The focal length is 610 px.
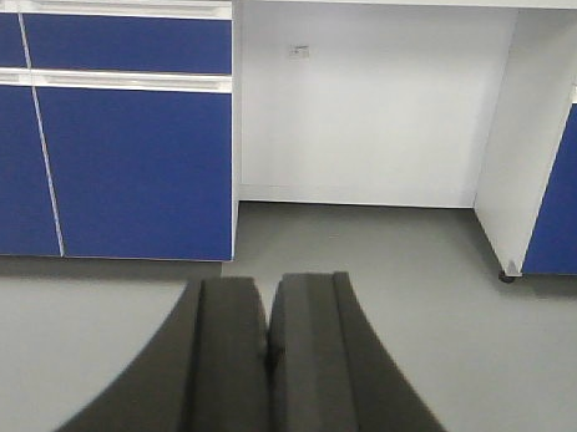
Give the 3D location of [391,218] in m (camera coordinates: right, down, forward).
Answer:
(0.290, 0.006, 1.738)

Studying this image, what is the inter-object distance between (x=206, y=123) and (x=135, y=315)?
1.504ft

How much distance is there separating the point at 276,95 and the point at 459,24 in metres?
0.475

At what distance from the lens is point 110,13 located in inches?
42.97

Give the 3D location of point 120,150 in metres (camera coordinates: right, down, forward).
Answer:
(-0.347, -0.136, 1.251)

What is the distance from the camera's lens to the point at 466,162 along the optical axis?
1.676 meters

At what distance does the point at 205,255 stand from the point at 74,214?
0.304m

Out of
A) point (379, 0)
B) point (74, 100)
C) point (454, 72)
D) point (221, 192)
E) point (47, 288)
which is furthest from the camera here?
point (454, 72)

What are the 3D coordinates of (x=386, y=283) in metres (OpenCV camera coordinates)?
(0.237, 0.161, 1.509)

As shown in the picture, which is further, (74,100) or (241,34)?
(241,34)

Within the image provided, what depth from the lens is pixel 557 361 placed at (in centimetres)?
133.2

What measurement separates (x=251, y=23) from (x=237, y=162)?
347mm

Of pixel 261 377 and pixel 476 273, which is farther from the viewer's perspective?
pixel 476 273

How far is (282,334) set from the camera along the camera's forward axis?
96 millimetres

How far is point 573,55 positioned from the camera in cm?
118.5

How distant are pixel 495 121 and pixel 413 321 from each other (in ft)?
1.864

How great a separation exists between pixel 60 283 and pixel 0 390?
0.298 metres

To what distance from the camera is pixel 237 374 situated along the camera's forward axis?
0.298ft

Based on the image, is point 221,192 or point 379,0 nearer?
point 379,0

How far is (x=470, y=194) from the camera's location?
1.736m

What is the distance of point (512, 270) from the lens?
4.884 feet

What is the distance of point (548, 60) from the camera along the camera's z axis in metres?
1.287

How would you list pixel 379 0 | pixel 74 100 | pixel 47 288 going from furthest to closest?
1. pixel 47 288
2. pixel 74 100
3. pixel 379 0
